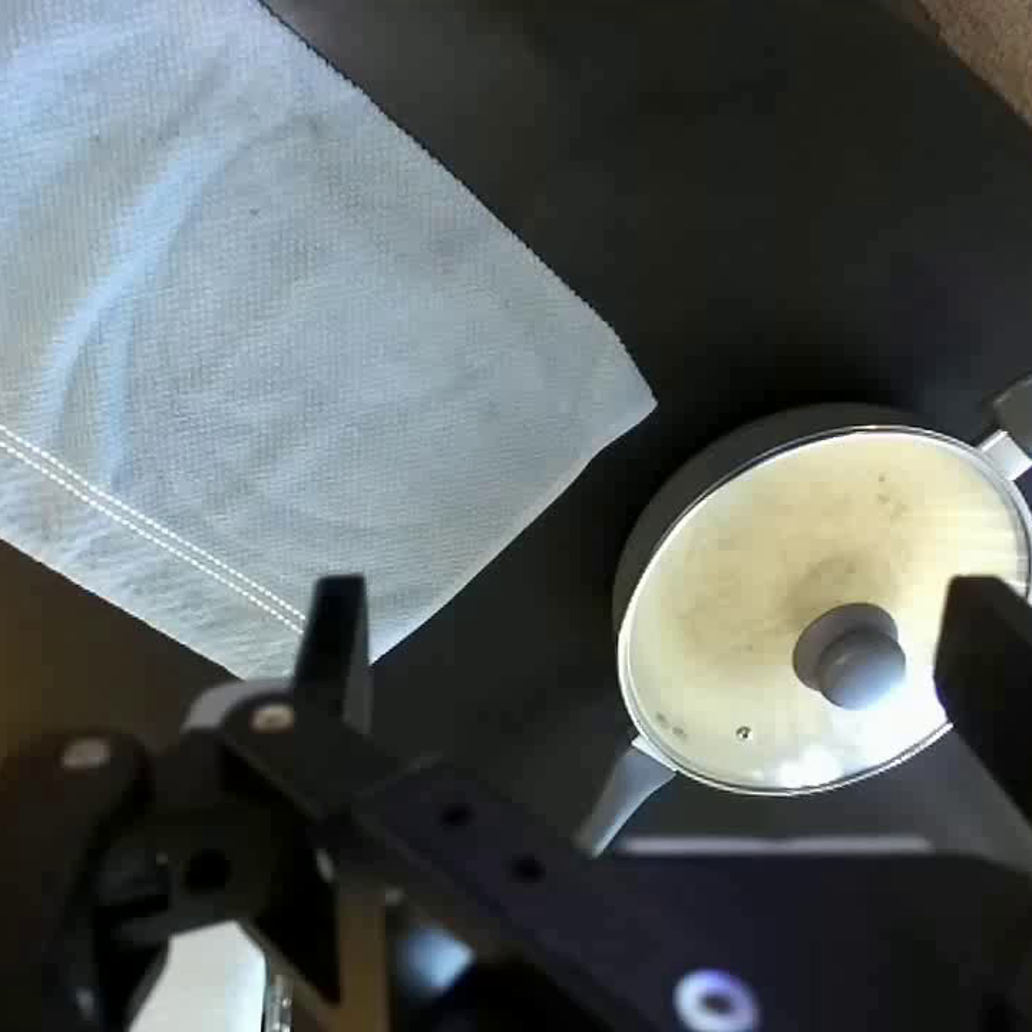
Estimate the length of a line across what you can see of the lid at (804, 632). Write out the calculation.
Actual span ≈ 27.6 cm
Edge pixels: (709, 781), (934, 433)
Span in the image = √((934 − 709)² + (781 − 433)²) = 414 px
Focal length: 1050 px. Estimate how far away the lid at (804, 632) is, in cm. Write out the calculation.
Distance from the camera = focal length × actual span / span in the image = 1050 × 27.6 / 414 = 70.0 cm
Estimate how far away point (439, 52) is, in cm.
55.4
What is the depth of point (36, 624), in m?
0.682
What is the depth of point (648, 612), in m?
0.674
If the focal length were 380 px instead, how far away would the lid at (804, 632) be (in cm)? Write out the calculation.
Distance from the camera = focal length × actual span / span in the image = 380 × 27.6 / 414 = 25.3 cm
